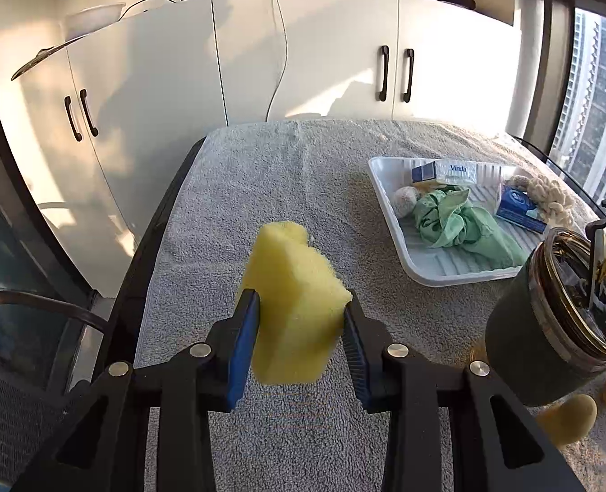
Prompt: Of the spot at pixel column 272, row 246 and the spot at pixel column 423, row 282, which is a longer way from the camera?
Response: The spot at pixel column 423, row 282

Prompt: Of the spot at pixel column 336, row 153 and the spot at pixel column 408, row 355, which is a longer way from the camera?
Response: The spot at pixel column 336, row 153

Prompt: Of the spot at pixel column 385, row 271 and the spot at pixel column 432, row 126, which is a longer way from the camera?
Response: The spot at pixel column 432, row 126

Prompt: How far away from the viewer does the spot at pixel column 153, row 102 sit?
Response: Around 19.4 inches

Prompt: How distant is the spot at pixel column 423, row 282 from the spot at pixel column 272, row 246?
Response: Around 4.9 inches

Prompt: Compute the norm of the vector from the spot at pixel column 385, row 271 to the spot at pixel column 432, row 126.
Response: Around 16.2 inches

